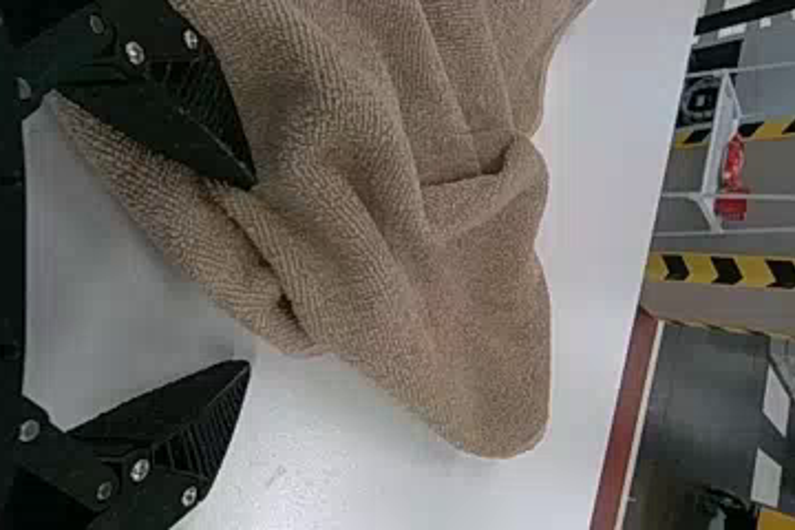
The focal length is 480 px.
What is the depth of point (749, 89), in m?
2.09
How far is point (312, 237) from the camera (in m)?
0.18
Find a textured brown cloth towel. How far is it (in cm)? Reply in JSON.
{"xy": [365, 259], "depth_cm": 18.9}
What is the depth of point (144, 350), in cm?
16.3
